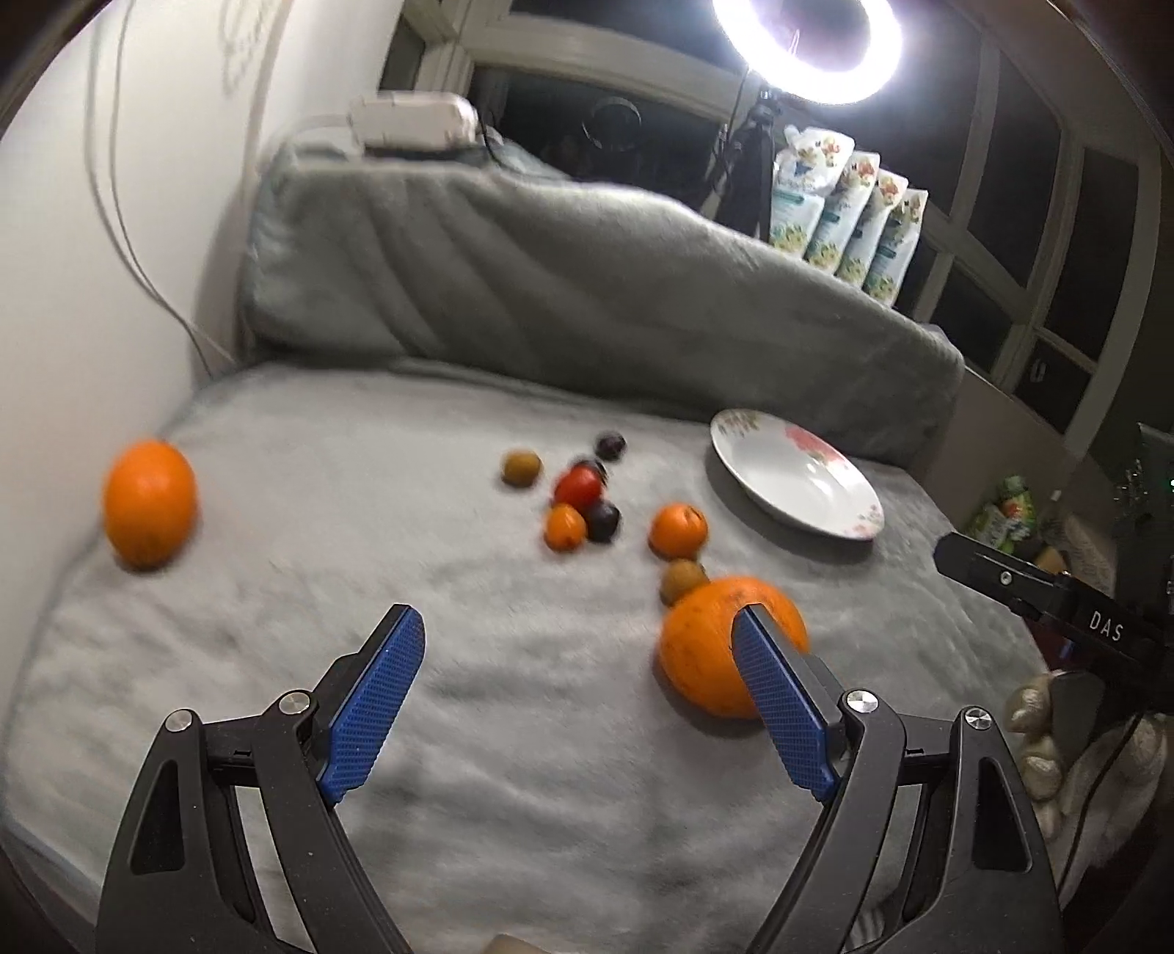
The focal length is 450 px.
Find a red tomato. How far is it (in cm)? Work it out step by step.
Position in the image: (577, 483)
Edges: (558, 480), (601, 498)
Apparent span = sqrt((601 - 558)^2 + (498 - 480)^2) = 47 px
Real span ≈ 3.0 cm
Depth = focal length * real span / apparent span = 450 * 3.0 / 47 = 28.7 cm
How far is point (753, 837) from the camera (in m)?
0.143
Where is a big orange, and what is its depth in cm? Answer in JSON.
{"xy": [715, 646], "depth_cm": 18.2}
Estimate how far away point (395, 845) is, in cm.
11.8
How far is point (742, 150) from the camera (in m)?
0.379
